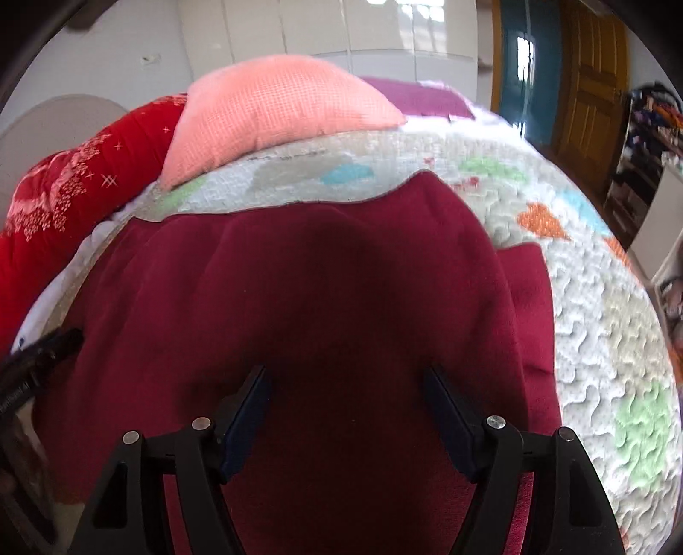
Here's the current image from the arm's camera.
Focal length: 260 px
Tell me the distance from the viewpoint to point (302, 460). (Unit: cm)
Depth: 9.2 cm.
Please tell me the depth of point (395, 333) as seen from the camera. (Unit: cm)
Somewhere near 11.7 cm.
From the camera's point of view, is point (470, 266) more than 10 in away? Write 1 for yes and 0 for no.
0
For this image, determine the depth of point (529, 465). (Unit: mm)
It's roughly 55 mm from the lens.
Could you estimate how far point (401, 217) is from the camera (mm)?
Close to 154 mm.
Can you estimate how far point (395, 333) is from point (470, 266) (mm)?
I'd say 53 mm.
